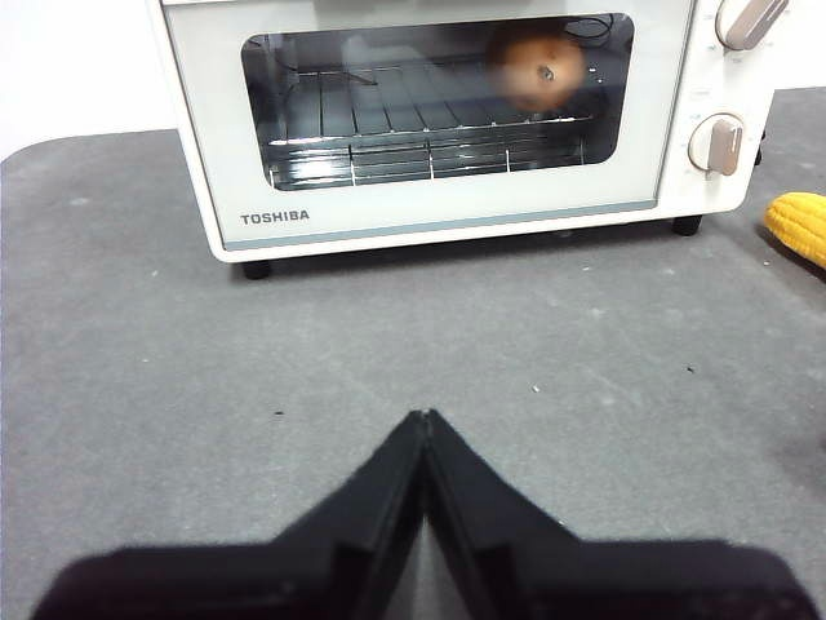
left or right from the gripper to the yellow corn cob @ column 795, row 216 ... right
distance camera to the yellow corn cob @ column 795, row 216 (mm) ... 400
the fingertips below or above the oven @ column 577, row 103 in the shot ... below
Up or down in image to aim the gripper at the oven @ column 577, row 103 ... up
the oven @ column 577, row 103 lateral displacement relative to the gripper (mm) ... right by 93
